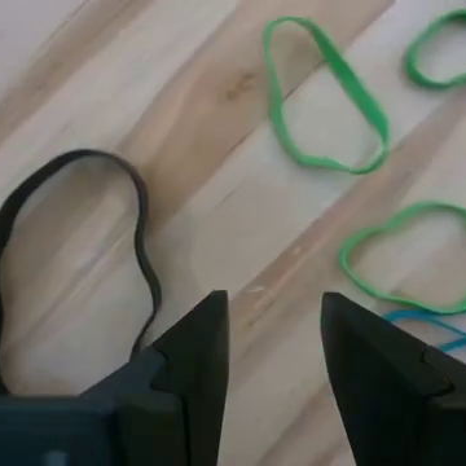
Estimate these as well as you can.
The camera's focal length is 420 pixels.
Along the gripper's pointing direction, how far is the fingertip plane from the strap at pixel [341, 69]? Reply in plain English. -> The strap at pixel [341, 69]: 8.8 cm.
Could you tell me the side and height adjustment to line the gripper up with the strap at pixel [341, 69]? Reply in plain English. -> That's 3.1 cm right and 6.2 cm up.
